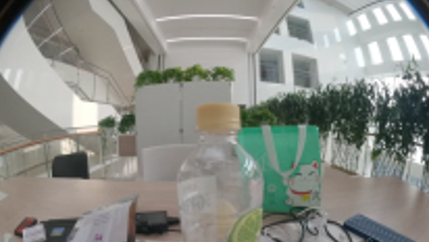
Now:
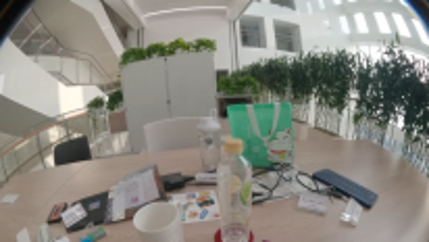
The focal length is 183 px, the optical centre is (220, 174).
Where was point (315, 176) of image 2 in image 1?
[347, 225]
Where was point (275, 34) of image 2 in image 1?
[294, 69]
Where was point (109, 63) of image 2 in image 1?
[128, 86]
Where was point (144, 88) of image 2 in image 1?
[157, 114]
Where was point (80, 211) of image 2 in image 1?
[40, 234]
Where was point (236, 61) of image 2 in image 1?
[254, 97]
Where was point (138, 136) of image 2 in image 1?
[147, 163]
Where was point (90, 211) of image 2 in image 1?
[50, 237]
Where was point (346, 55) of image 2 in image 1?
[365, 85]
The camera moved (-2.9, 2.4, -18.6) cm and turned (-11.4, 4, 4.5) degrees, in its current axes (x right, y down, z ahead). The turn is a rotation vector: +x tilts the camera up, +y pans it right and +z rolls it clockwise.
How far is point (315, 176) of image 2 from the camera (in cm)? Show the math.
Same point in image 1: (347, 225)
Lens distortion: too large to triangulate
Estimated depth ~ 60.8 cm
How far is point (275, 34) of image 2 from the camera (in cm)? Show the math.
Same point in image 1: (294, 69)
Lens distortion: too large to triangulate
Estimated depth ~ 498.8 cm
